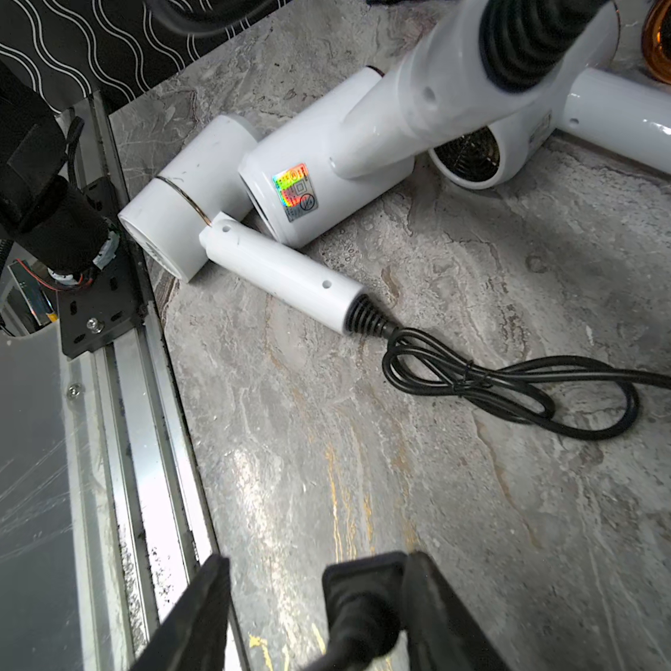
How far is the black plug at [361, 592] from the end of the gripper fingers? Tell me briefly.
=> Close to 0.010m.
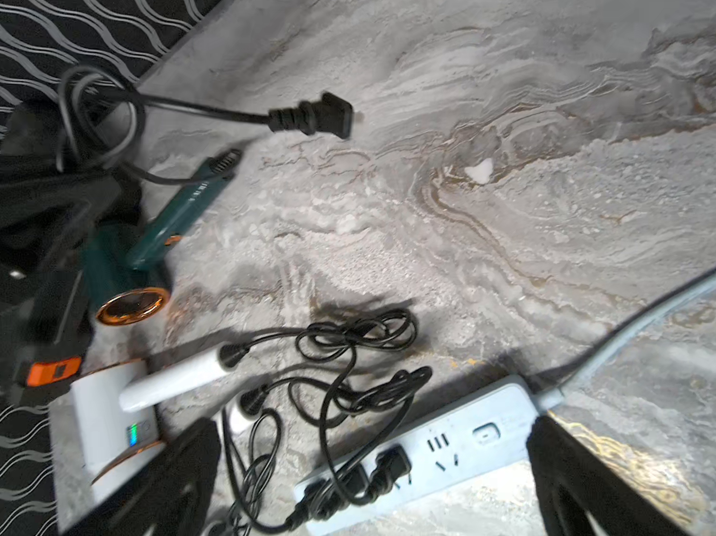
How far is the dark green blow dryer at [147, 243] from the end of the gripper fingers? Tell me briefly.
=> Close to 0.408m.
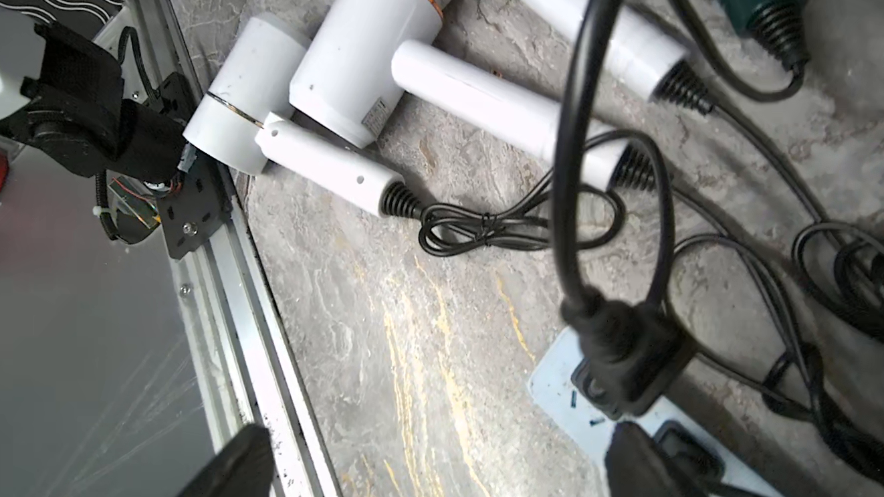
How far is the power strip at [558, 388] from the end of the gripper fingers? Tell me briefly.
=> Close to 0.172m.
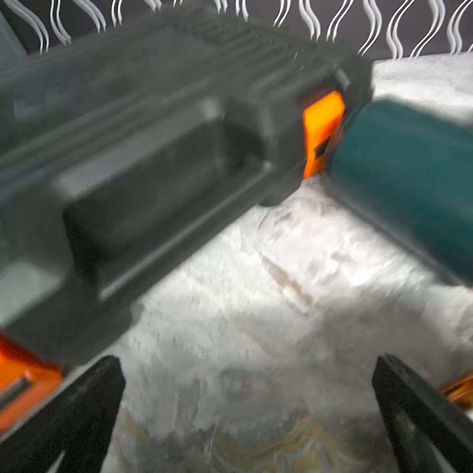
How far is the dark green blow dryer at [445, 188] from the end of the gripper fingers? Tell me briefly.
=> Close to 0.124m.
